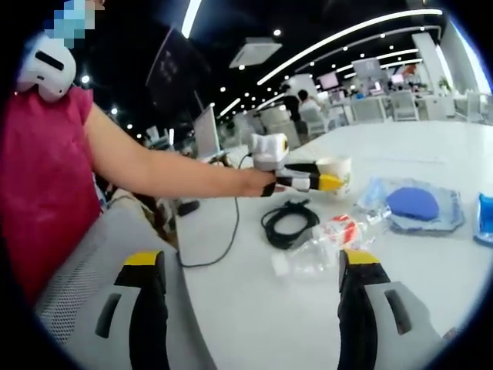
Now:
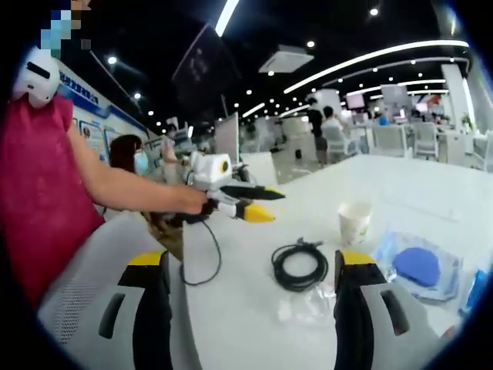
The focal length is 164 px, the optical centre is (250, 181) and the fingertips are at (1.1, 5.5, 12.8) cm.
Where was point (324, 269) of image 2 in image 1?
[316, 223]
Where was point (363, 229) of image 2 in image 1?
[345, 176]
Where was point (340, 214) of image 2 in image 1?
[320, 166]
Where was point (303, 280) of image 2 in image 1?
[295, 236]
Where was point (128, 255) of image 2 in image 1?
[126, 250]
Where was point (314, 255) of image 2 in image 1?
[303, 213]
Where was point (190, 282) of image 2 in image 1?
[188, 265]
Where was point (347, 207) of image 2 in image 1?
[327, 160]
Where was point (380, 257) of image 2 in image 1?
[369, 201]
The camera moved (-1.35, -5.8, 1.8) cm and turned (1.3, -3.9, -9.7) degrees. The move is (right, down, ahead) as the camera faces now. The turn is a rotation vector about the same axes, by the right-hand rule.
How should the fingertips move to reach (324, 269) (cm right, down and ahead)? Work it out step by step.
In image 1: (316, 223)
Lens distortion: too large to triangulate
Depth by eye ≈ 23.9 cm
Right of the camera ≈ 13.3 cm
Down from the camera ≈ 15.7 cm
Offset = (right, down, depth) − fingertips = (13.3, 15.7, 23.9) − (1.1, 5.5, 12.8) = (12.2, 10.2, 11.1) cm
Between the fingers? no
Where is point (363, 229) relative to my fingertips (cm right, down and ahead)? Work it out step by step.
In image 1: (345, 176)
Lens distortion: too large to triangulate
Depth by eye ≈ 24.2 cm
Right of the camera ≈ 21.0 cm
Down from the camera ≈ 8.8 cm
Offset = (right, down, depth) − fingertips = (21.0, 8.8, 24.2) − (1.1, 5.5, 12.8) = (19.9, 3.3, 11.4) cm
Between the fingers? no
